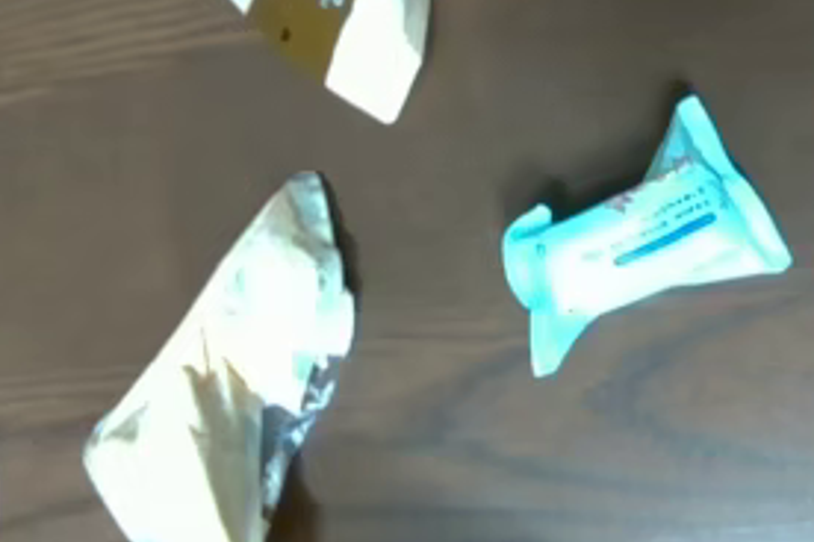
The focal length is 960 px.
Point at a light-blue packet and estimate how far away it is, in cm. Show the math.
Pixel: (685, 231)
Edge pixels: (510, 283), (745, 179)
Size in the image = √((745 − 510)² + (283 − 179)²) = 257 px
Physical size ≈ 11.6 cm
Distance from the camera = focal length × physical size ÷ size in the image = 960 × 11.6 ÷ 257 = 43.3 cm
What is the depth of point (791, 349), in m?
0.43
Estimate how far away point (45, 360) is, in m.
0.53
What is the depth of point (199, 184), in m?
0.53
